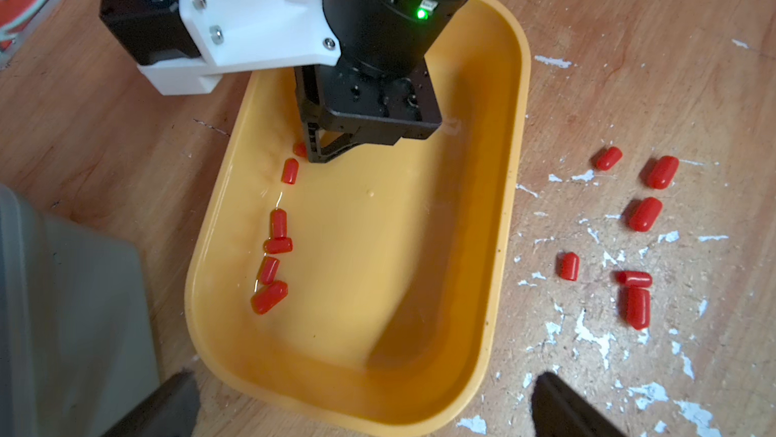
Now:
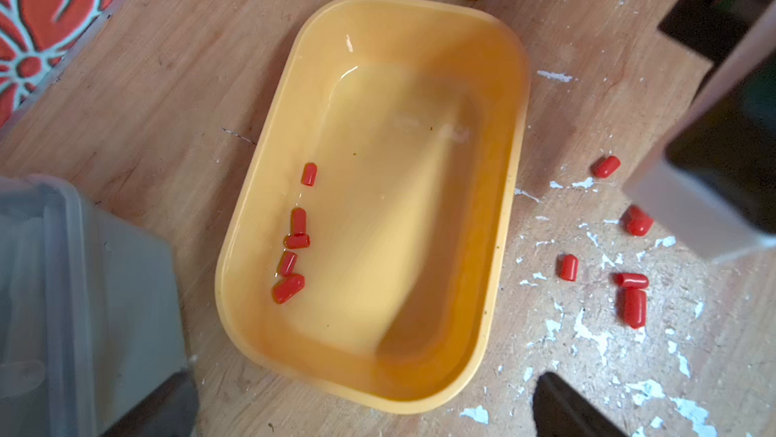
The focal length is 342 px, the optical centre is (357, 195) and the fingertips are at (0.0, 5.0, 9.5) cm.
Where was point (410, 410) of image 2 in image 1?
[406, 434]
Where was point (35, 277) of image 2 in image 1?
out of view
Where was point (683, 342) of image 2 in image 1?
[687, 342]
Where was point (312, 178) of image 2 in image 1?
[293, 175]
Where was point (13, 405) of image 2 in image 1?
out of view
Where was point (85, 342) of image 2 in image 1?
[25, 375]
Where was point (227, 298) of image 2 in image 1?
[198, 311]
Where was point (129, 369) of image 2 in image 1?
[91, 396]
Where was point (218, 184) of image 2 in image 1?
[190, 181]
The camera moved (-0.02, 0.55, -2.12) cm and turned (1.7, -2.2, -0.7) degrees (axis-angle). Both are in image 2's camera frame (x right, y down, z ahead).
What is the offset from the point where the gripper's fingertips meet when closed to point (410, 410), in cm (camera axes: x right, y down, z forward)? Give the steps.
In image 1: (406, 434)
Lens distortion: small
Without the rotation = (406, 434) rotated by (-1.7, 2.2, 0.7) degrees = (418, 452)
Disparity in y = 452 − 410 = 42 px
Pixels from centre = 452 − 195 = 257 px
Depth = (focal length × move down − pixels from centre × move ahead) ÷ disparity = (342 × 0.55 − 257 × (-2.12)) ÷ 42 = (188.1 − (-544.84)) ÷ 42 = 732.94 ÷ 42 = 17.5 cm
Right of the camera ≈ 2.7 cm
Down from the camera ≈ 10.3 cm
Offset = (right, down, depth) − fingertips = (2.7, 10.3, 17.5) − (0.0, 5.0, 9.5) = (2.7, 5.3, 8.0) cm
Between the fingers? no
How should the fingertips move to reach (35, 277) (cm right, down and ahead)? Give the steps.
In image 1: out of view, so can't triangulate
Depth ≈ 16.0 cm
Right of the camera ≈ -15.1 cm
Down from the camera ≈ 3.6 cm
Offset = (right, down, depth) − fingertips = (-15.1, 3.6, 16.0) − (0.0, 5.0, 9.5) = (-15.1, -1.4, 6.5) cm
Between the fingers? no
